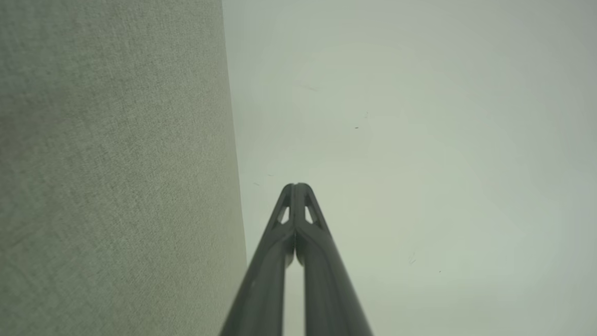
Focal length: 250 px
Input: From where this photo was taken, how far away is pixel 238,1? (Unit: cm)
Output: 45.5 cm.
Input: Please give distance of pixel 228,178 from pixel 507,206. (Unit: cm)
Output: Straight line: 70.5 cm.
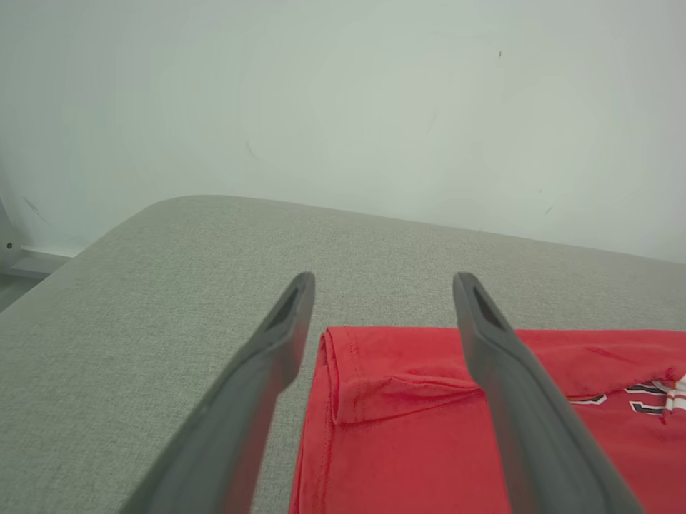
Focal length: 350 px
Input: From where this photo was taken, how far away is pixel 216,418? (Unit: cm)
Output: 6.4 cm.
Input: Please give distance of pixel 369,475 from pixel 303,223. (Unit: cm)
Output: Straight line: 29.4 cm.
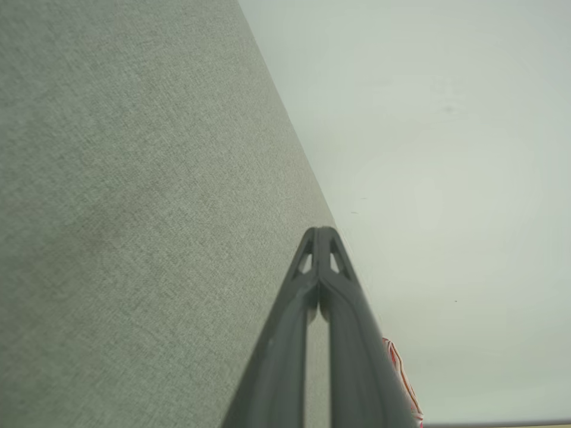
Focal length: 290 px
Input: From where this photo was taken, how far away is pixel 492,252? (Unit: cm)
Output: 65.4 cm.
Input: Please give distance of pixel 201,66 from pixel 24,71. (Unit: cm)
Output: Straight line: 11.7 cm.
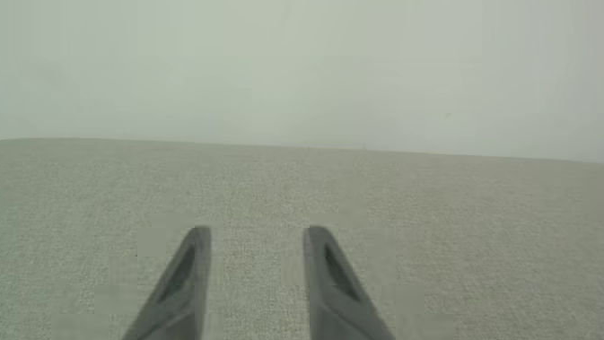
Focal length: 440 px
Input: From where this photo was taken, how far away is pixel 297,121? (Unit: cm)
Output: 64.4 cm.
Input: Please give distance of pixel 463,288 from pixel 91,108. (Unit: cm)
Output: Straight line: 52.2 cm.
